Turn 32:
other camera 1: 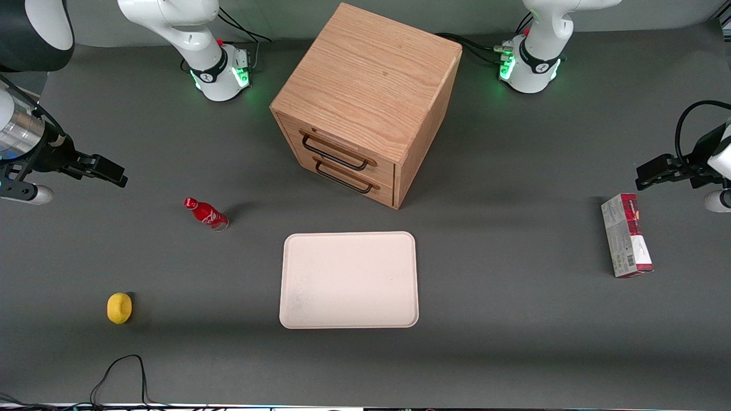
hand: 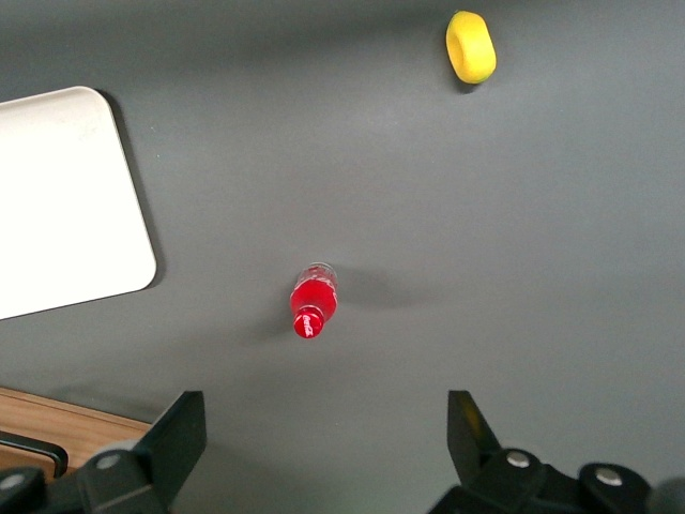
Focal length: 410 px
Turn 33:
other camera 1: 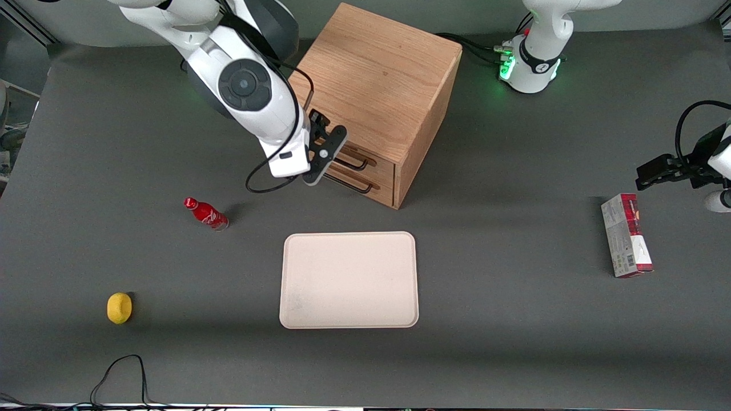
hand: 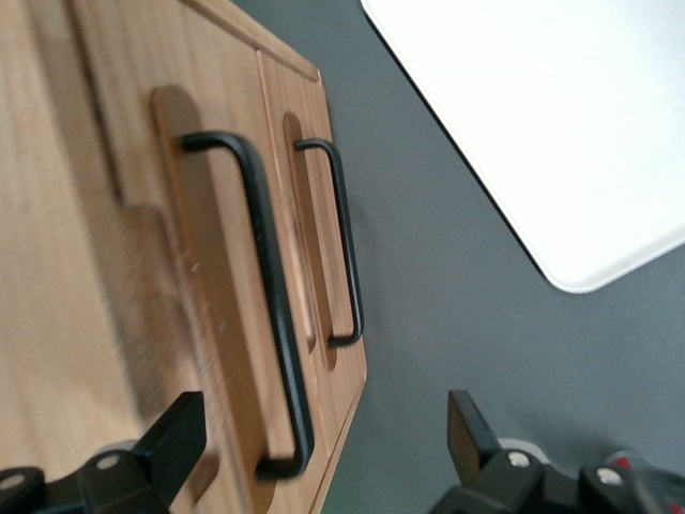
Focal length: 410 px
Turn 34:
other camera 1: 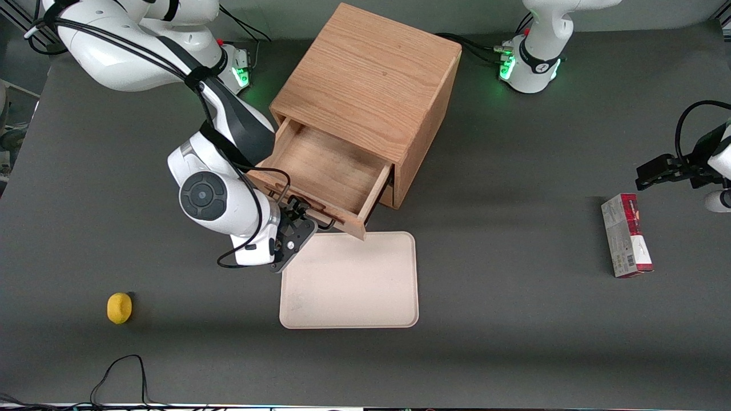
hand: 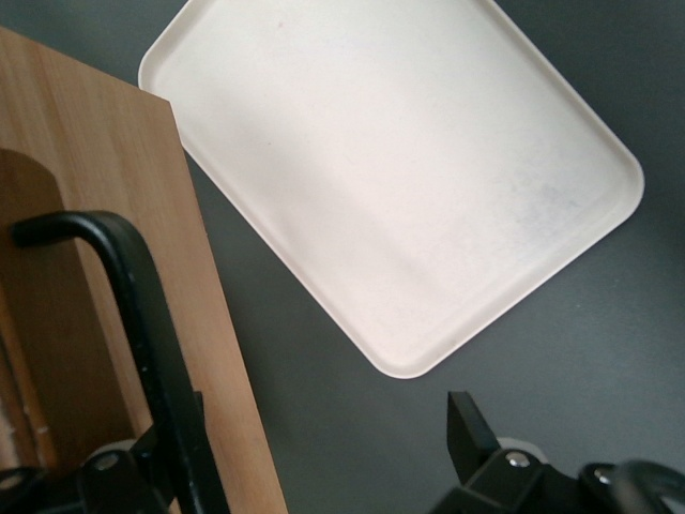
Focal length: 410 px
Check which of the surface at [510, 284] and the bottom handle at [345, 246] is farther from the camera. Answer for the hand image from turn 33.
surface at [510, 284]
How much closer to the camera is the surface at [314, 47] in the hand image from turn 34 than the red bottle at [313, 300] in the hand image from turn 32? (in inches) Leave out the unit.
2.3
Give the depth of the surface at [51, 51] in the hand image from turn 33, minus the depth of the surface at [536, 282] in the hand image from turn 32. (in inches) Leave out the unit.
-18.2
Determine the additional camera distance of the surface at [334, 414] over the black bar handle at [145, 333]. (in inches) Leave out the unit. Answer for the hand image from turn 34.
11.9
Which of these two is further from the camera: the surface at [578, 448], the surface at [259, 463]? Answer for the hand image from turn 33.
surface at [578, 448]
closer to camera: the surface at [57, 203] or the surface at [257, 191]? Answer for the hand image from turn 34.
surface at [57, 203]
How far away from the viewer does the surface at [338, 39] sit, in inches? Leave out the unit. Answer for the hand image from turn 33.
16.4
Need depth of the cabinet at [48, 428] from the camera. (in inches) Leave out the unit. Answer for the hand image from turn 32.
21.1
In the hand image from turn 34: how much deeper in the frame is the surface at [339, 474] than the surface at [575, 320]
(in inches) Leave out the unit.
2.3
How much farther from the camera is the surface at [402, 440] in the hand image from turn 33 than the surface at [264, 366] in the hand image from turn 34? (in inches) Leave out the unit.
3.7
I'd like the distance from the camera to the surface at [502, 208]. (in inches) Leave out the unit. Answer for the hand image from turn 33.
16.5
